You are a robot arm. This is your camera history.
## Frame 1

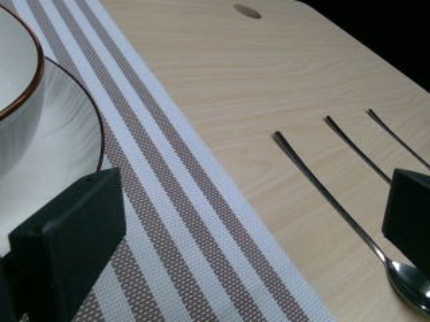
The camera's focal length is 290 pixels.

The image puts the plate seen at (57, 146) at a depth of 6.6 inches.
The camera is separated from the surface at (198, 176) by 8.0 inches.
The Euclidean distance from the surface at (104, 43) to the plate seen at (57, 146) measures 5.8 inches.
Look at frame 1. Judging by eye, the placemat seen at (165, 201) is 7.1 inches from the camera.
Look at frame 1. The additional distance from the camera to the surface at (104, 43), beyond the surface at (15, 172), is 4.7 inches.
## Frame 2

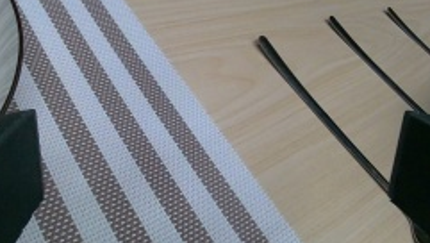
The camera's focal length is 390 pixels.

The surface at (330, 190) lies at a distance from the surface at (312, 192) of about 0.5 inches.
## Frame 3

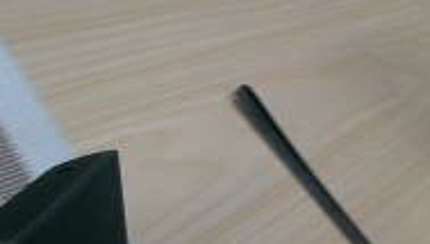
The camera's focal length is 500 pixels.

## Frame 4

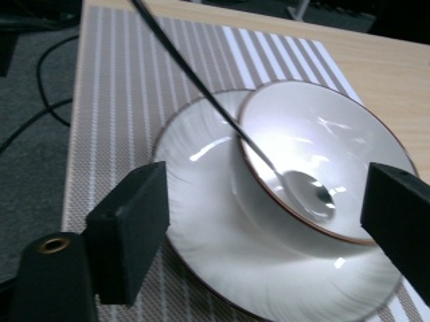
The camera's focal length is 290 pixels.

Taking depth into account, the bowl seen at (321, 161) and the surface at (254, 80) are 6.1 inches apart.
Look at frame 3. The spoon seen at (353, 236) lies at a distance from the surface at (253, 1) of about 5.4 inches.
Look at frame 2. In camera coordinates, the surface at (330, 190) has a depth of 8.0 inches.
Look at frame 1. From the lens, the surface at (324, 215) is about 8.5 inches away.
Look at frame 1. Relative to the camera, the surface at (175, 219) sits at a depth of 6.9 inches.
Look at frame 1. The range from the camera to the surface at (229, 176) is 8.4 inches.
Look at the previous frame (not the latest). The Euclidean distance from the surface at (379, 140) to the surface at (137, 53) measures 4.4 inches.
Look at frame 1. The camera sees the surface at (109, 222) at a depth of 3.4 inches.
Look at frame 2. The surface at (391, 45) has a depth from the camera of 13.0 inches.
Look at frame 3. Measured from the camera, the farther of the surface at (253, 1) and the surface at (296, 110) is the surface at (253, 1).
